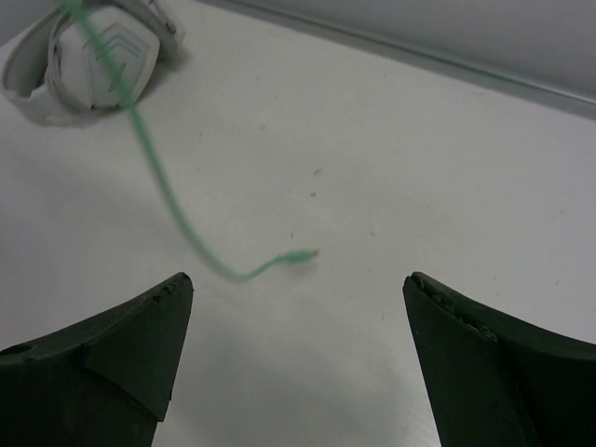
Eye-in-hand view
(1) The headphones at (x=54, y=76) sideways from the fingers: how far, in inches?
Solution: The lateral offset of the headphones at (x=54, y=76) from the gripper fingertips is 10in left.
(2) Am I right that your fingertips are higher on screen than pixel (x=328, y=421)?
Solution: Yes.
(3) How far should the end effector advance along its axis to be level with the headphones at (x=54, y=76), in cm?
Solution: The along-axis distance from the fingertips to the headphones at (x=54, y=76) works out to 29cm.
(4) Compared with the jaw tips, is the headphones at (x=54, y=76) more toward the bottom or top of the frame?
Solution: The headphones at (x=54, y=76) is closer to the top edge than the jaw tips.
